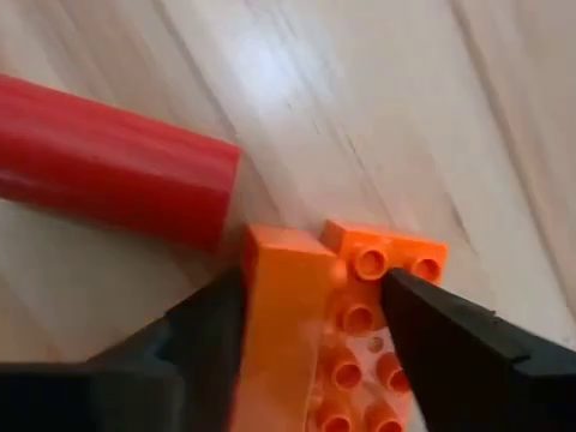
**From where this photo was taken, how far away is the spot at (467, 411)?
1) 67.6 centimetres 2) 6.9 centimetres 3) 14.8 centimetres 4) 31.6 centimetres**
2

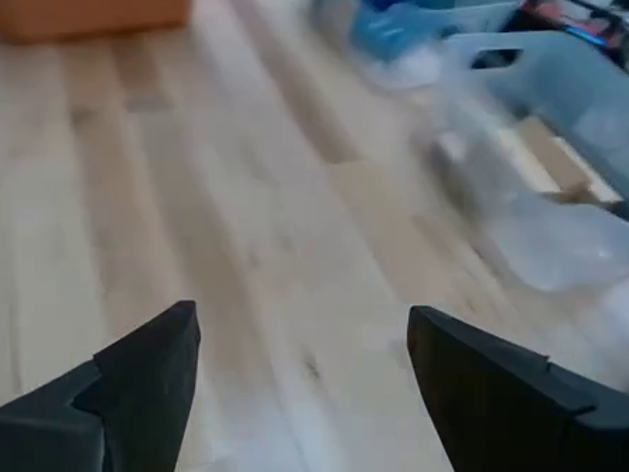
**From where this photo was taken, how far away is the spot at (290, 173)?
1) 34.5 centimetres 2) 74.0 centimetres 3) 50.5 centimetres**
1

